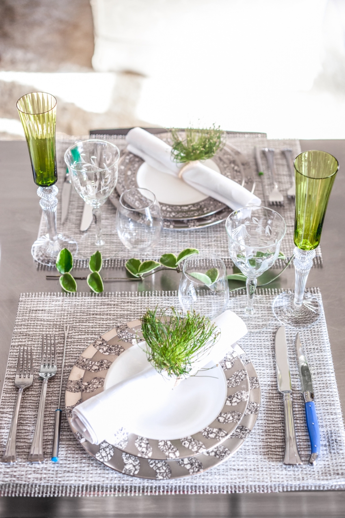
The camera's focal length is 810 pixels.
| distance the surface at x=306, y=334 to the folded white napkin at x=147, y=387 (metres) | 0.31 |
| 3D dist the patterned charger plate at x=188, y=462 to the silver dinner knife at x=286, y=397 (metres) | 0.20 |
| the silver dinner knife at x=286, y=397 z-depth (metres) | 1.27 |
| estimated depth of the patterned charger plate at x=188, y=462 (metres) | 1.17 |
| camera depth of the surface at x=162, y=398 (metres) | 1.24 |
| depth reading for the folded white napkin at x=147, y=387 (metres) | 1.21 |
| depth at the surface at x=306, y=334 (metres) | 1.37 |
